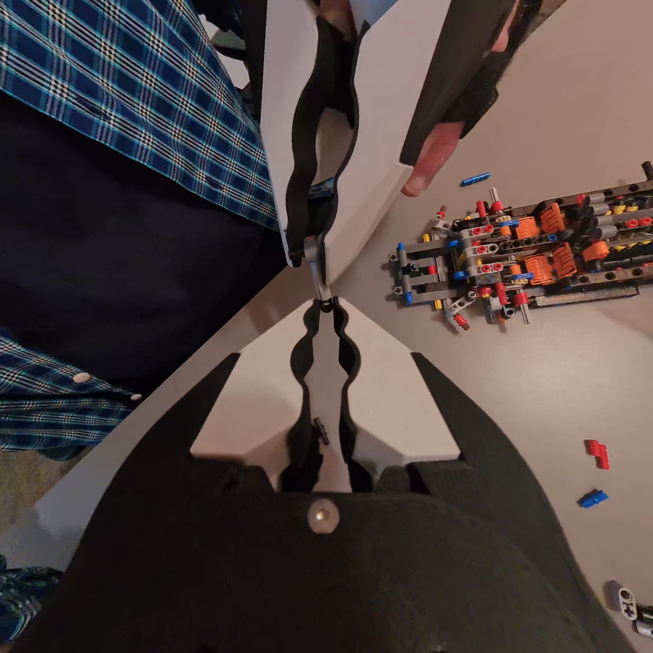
- Which object lies further away from the lens, the point at (375, 299) or the point at (148, 155)?
- It would be the point at (375, 299).
- More than 0.8 m between the camera and the point at (136, 402)? (Y/N)
- N
- For this photo, is the point at (20, 510) or the point at (124, 350) closer to the camera?
- Pretty sure it's the point at (124, 350).
- Give me the depth of the point at (409, 216).
- About 0.270 m from the camera.
- How far is the point at (315, 34) from where the picture was taken?
- The camera is 0.095 m from the point at (315, 34).
